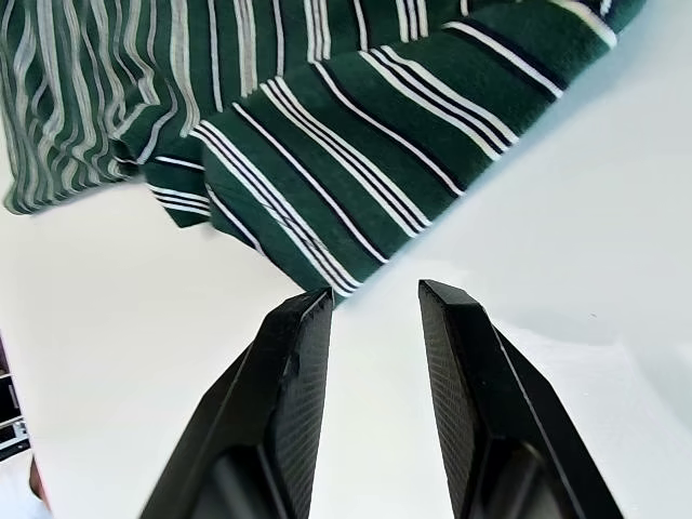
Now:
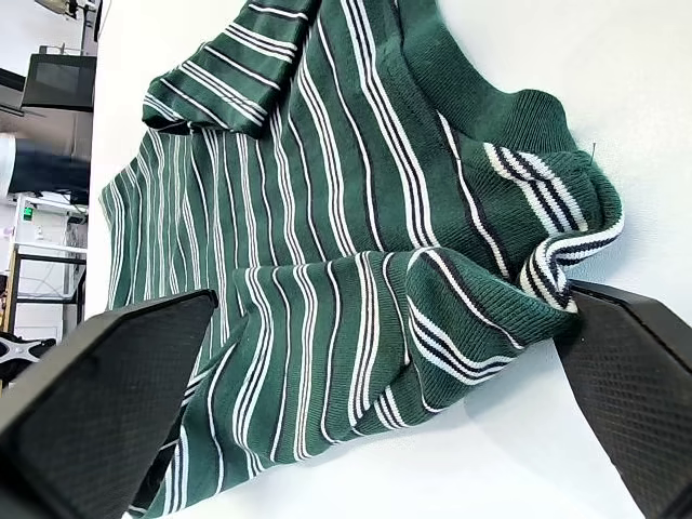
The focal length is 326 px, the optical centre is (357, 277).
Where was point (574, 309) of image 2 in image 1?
moved
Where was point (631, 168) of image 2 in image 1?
out of view
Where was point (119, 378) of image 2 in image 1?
on the gripper
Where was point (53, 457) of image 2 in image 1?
on the gripper
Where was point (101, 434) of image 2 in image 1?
on the gripper
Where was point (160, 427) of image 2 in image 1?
on the gripper
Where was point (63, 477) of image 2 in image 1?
on the gripper
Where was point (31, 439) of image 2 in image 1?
on the gripper
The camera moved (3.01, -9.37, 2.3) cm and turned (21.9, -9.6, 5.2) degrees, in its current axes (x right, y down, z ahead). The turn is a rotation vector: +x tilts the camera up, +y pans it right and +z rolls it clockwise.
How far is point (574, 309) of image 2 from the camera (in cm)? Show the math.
Match in image 1: it moved, so can't triangulate
Depth ≈ 7.8 cm
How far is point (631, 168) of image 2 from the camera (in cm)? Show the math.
Match in image 1: out of view, so can't triangulate
Depth ≈ 9.5 cm
